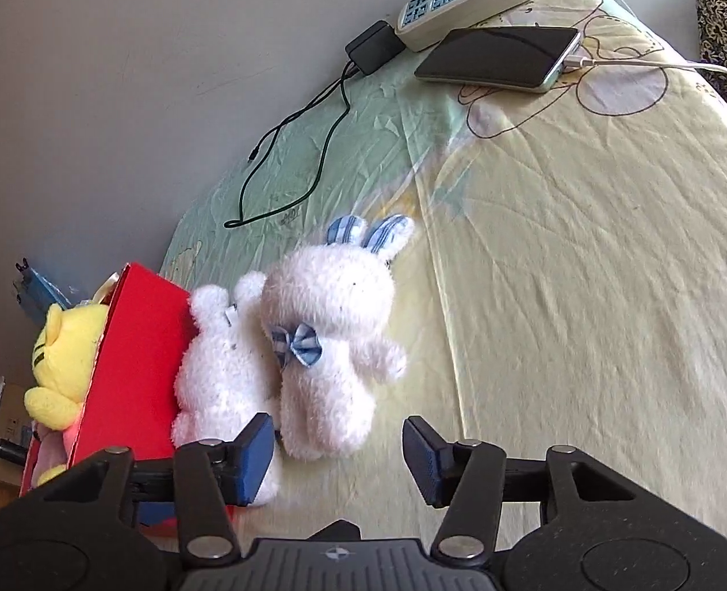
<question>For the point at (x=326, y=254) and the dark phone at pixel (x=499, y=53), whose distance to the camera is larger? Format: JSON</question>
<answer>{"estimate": "dark phone at pixel (x=499, y=53)"}</answer>
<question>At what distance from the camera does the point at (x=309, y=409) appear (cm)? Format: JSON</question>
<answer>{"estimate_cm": 21.7}</answer>
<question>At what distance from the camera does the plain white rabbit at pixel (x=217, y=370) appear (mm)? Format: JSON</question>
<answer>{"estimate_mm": 252}</answer>
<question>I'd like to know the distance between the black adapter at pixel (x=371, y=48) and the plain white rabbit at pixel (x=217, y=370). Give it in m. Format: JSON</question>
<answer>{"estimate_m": 0.397}</answer>
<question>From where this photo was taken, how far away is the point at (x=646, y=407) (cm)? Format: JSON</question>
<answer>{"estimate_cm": 13.8}</answer>
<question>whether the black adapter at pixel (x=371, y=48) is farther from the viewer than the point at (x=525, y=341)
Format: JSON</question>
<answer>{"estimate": true}</answer>
